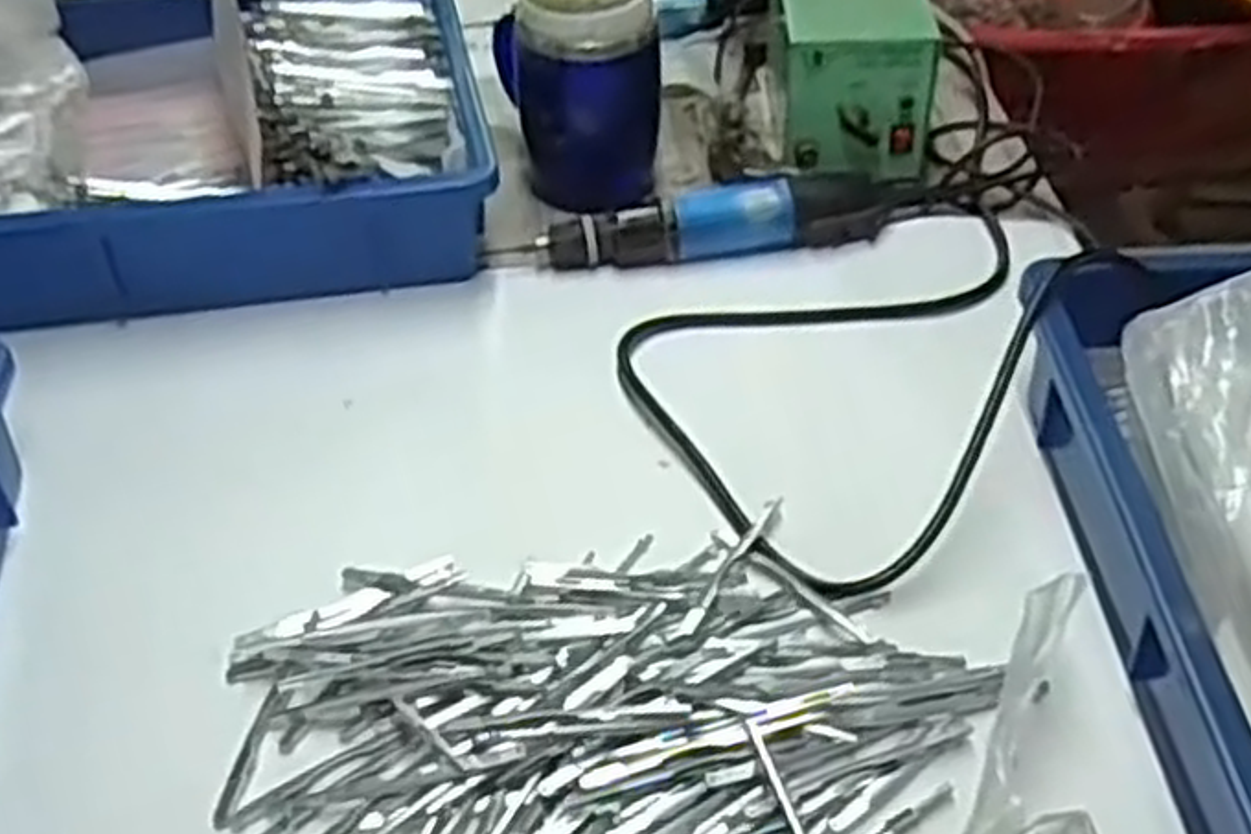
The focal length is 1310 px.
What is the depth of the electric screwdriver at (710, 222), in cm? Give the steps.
Edges: (485, 255), (927, 202)
Physical size across the line of sight: about 25.8 cm
Size in pixels = sqrt((927 - 485)^2 + (255 - 202)^2) = 445 px
Depth = focal length * physical size / size in pixels = 1310 * 25.8 / 445 = 76.0 cm
